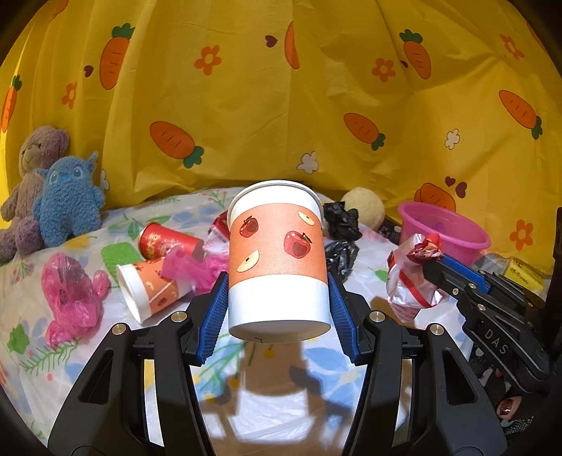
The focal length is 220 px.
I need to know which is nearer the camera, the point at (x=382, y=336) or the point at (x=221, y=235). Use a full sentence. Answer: Looking at the point at (x=382, y=336) and the point at (x=221, y=235), the camera sits closer to the point at (x=382, y=336).
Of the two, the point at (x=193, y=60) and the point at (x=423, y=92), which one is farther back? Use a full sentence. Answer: From the camera's viewpoint, the farther of the point at (x=193, y=60) and the point at (x=423, y=92) is the point at (x=423, y=92).
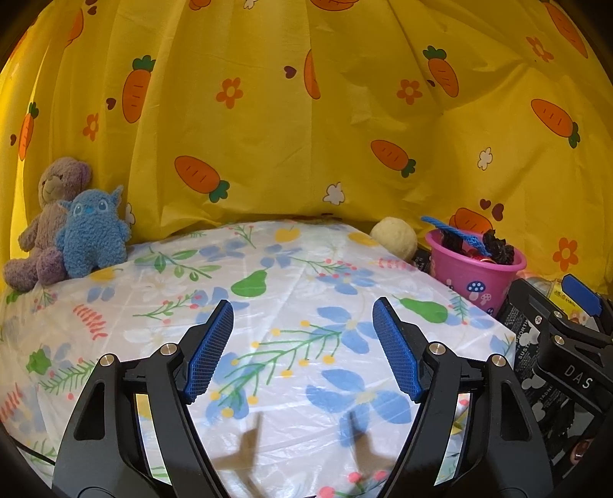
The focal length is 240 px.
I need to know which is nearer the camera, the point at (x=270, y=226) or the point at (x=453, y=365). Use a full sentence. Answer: Looking at the point at (x=270, y=226) and the point at (x=453, y=365), the camera sits closer to the point at (x=453, y=365).
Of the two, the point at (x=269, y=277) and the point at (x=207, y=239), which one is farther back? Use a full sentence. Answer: From the camera's viewpoint, the farther of the point at (x=269, y=277) and the point at (x=207, y=239) is the point at (x=207, y=239).
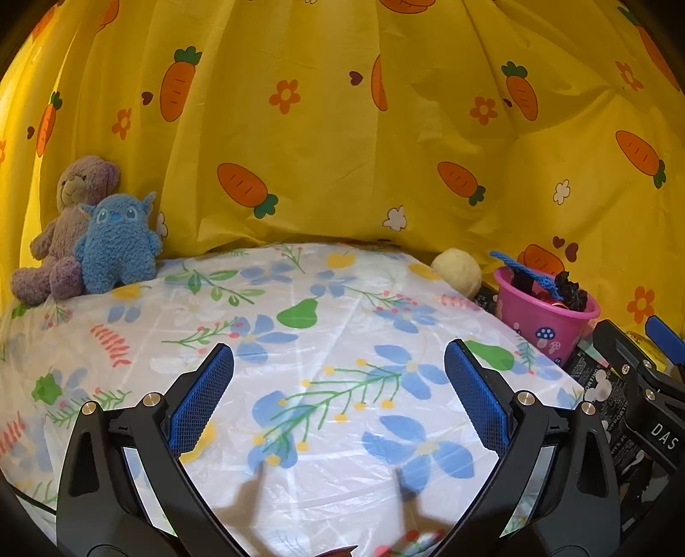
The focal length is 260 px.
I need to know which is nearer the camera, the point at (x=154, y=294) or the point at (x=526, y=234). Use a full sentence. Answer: Looking at the point at (x=154, y=294) and the point at (x=526, y=234), the camera sits closer to the point at (x=154, y=294).
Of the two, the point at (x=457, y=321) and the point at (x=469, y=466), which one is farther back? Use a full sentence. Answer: From the camera's viewpoint, the farther of the point at (x=457, y=321) and the point at (x=469, y=466) is the point at (x=457, y=321).
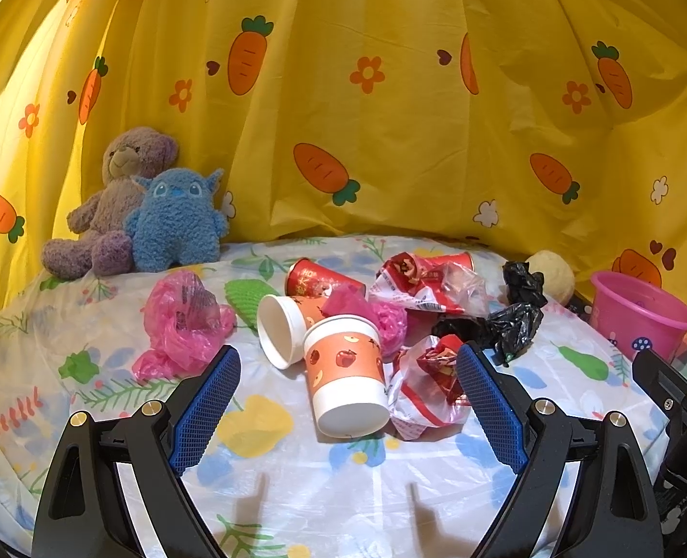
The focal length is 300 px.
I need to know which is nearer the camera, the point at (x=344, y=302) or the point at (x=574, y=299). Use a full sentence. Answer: Looking at the point at (x=344, y=302) and the point at (x=574, y=299), the camera sits closer to the point at (x=344, y=302).
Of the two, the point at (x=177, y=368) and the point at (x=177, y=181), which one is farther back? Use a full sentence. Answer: From the camera's viewpoint, the farther of the point at (x=177, y=368) and the point at (x=177, y=181) is the point at (x=177, y=181).
